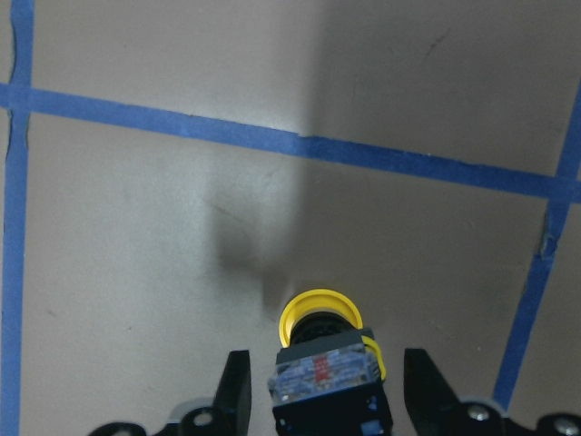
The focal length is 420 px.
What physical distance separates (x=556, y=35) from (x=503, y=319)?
0.418ft

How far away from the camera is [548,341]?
203 mm

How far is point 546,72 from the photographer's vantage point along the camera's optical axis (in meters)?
0.178

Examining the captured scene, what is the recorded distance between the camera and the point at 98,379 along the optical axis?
20.8cm

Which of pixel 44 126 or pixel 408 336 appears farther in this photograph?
pixel 408 336

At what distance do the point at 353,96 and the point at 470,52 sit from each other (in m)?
0.052

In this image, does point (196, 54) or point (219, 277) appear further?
point (219, 277)

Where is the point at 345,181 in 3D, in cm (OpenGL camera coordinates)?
(2.3, 1.7, -18.7)

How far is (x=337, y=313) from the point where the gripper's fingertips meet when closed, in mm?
31

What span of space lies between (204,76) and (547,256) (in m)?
0.174

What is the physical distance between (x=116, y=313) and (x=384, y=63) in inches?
6.56

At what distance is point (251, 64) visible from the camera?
177mm

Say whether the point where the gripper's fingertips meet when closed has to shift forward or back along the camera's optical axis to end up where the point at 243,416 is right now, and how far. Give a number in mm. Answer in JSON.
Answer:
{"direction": "back", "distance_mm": 24}

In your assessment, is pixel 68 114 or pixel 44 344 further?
pixel 44 344

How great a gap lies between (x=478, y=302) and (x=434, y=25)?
0.125 meters

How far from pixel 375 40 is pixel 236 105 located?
0.211 feet

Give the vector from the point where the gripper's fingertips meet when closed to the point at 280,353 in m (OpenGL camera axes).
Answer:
(-0.017, 0.008, 0.004)

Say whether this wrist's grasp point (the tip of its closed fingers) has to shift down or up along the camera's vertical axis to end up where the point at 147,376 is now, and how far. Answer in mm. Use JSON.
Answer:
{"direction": "down", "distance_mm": 20}

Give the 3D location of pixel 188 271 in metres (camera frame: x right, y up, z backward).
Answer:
(-0.049, -0.024, -0.196)

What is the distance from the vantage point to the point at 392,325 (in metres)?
0.201

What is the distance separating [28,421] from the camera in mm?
213

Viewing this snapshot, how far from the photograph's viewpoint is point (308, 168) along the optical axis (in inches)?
7.34

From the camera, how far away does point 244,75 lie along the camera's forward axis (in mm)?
178

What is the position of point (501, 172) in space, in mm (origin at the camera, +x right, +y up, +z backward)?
(92, 21, -186)

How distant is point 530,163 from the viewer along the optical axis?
186mm
